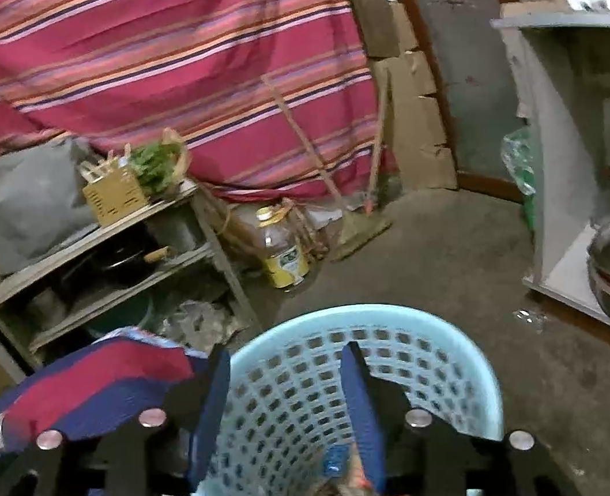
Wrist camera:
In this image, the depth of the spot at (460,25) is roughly 113.6 cm.
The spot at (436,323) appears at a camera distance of 29.7 cm.
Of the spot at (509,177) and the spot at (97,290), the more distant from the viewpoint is the spot at (509,177).
